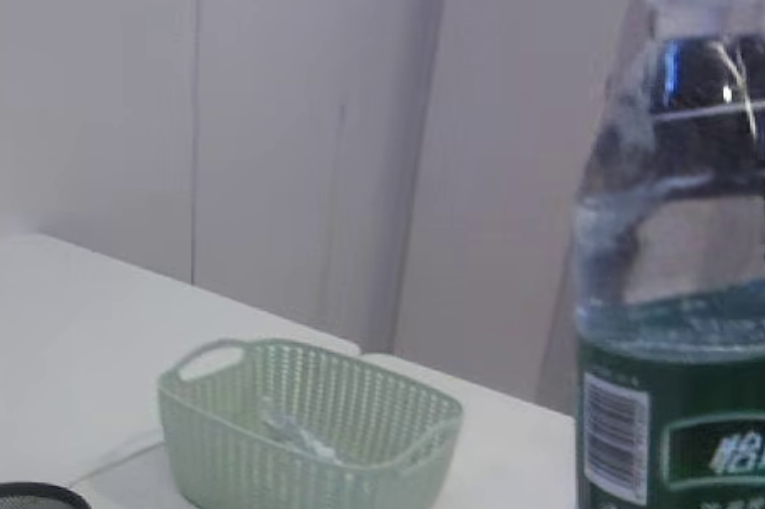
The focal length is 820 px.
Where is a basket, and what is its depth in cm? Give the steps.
Pixel: (306, 441)
Opposite edges: (158, 394), (435, 498)
Span in the image = √((435 − 158)² + (498 − 394)²) = 296 px
Real span ≈ 21.1 cm
Depth = focal length × real span ÷ span in the image = 820 × 21.1 ÷ 296 = 58.5 cm
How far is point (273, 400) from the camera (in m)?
0.69
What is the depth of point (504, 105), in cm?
182.0
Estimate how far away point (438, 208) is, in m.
1.95
